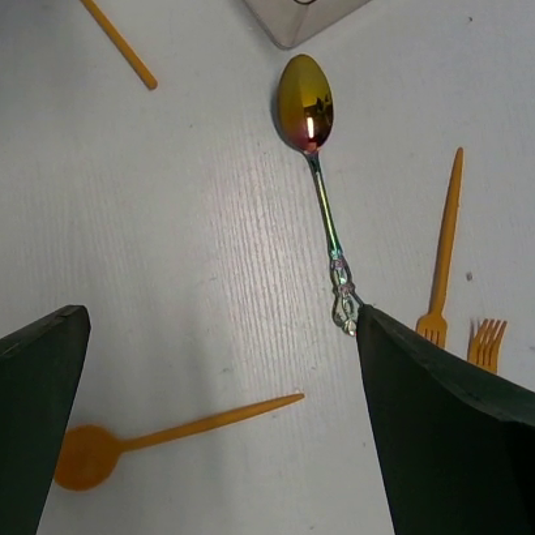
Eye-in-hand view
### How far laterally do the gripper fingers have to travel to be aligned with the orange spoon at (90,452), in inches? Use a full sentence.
The left/right gap between the gripper fingers and the orange spoon at (90,452) measures 3.8 in left.

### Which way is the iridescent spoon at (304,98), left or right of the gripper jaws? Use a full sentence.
To reach the iridescent spoon at (304,98), the hand has to go right.

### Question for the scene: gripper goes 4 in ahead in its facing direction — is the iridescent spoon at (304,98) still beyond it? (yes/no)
yes

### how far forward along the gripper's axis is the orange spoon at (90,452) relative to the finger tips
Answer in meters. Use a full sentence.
Along the gripper's pointing direction, the orange spoon at (90,452) lies ahead of the fingertips by 0.035 m.

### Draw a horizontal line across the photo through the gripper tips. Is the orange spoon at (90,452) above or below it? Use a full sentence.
In the photo, the orange spoon at (90,452) is below the gripper tips.

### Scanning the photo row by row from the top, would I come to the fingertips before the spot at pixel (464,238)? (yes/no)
No.

